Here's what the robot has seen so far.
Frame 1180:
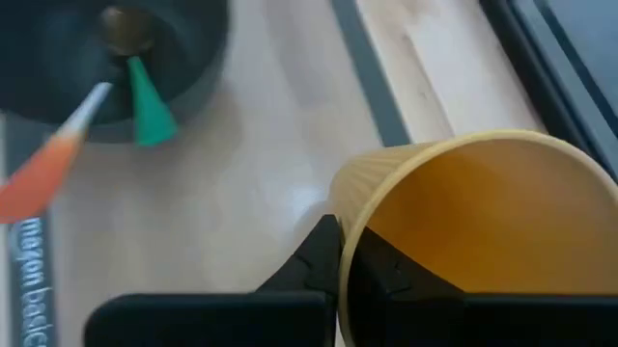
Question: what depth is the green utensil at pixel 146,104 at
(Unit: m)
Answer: Looking through the camera, the green utensil at pixel 146,104 is about 0.156 m away.

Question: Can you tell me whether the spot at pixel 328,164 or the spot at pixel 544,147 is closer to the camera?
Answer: The nearer to the camera, of the spot at pixel 328,164 and the spot at pixel 544,147, is the spot at pixel 544,147.

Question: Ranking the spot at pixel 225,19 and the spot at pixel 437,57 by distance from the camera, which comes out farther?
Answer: Of the spot at pixel 225,19 and the spot at pixel 437,57, the one farther from the camera is the spot at pixel 437,57.

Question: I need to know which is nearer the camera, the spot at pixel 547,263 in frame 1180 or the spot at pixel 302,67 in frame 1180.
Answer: The nearer to the camera, of the spot at pixel 547,263 in frame 1180 and the spot at pixel 302,67 in frame 1180, is the spot at pixel 547,263 in frame 1180.

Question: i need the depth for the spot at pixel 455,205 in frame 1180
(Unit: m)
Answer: Seen from the camera, the spot at pixel 455,205 in frame 1180 lies at a depth of 0.132 m.

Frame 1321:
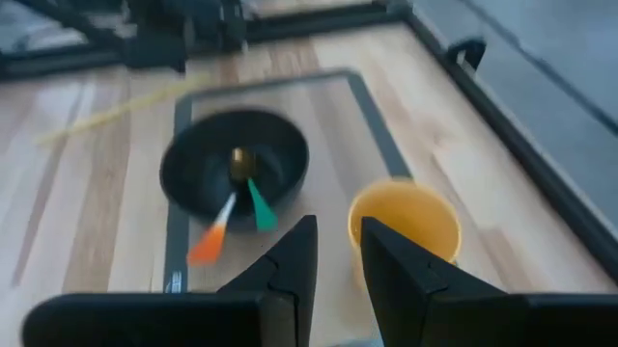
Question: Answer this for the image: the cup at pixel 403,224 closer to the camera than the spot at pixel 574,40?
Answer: yes

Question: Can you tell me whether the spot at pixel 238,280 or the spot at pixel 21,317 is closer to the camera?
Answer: Between the spot at pixel 21,317 and the spot at pixel 238,280, the nearer to the camera turns out to be the spot at pixel 238,280.

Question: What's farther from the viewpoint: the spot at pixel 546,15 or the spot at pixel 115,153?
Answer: For the spot at pixel 546,15 versus the spot at pixel 115,153, the deeper object is the spot at pixel 546,15.

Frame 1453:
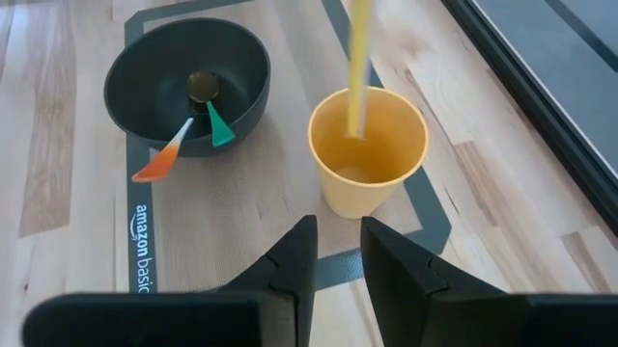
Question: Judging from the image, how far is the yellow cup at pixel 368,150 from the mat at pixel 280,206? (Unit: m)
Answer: Between the yellow cup at pixel 368,150 and the mat at pixel 280,206, the distance is 0.098 m.

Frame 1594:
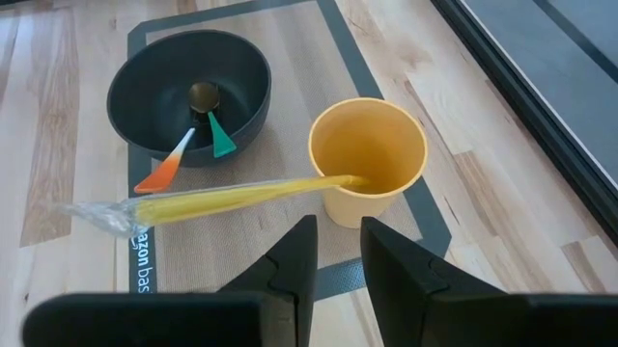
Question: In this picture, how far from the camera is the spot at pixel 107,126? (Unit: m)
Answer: Relative to the camera, the spot at pixel 107,126 sits at a depth of 0.355 m.

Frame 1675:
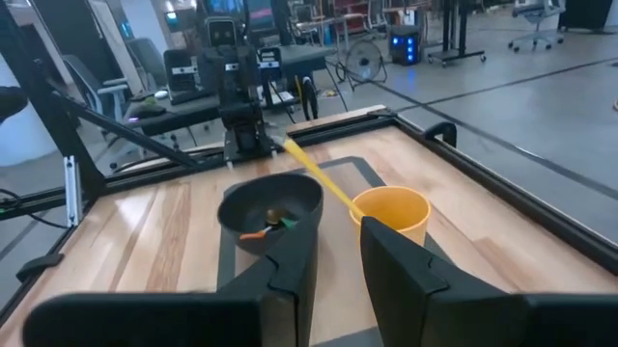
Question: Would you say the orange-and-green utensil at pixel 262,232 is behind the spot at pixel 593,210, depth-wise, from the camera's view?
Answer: no

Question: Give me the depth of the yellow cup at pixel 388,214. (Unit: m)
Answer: The distance from the camera to the yellow cup at pixel 388,214 is 0.365 m.

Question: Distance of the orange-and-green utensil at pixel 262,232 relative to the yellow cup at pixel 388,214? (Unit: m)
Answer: The orange-and-green utensil at pixel 262,232 lies at a distance from the yellow cup at pixel 388,214 of about 0.147 m.

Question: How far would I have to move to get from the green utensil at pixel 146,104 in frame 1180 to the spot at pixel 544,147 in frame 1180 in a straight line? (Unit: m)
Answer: Measured point to point, the green utensil at pixel 146,104 in frame 1180 and the spot at pixel 544,147 in frame 1180 are 0.163 m apart.

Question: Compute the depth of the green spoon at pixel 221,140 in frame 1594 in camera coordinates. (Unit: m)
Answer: The distance from the camera to the green spoon at pixel 221,140 in frame 1594 is 0.245 m.

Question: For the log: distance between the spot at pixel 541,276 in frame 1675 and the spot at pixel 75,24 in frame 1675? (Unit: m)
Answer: distance from the spot at pixel 541,276 in frame 1675 to the spot at pixel 75,24 in frame 1675 is roughly 3.628 m

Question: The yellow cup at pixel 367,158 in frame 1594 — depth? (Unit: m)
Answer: Seen from the camera, the yellow cup at pixel 367,158 in frame 1594 lies at a depth of 0.282 m.

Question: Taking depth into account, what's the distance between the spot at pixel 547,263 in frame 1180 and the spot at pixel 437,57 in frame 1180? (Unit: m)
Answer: The spot at pixel 547,263 in frame 1180 and the spot at pixel 437,57 in frame 1180 sit about 0.245 m from each other.

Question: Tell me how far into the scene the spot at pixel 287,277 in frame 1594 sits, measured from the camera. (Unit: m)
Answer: The camera sees the spot at pixel 287,277 in frame 1594 at a depth of 0.064 m.

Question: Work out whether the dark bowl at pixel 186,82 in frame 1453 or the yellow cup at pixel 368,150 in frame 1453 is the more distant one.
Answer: Between the dark bowl at pixel 186,82 in frame 1453 and the yellow cup at pixel 368,150 in frame 1453, the one lying at greater depth is the dark bowl.

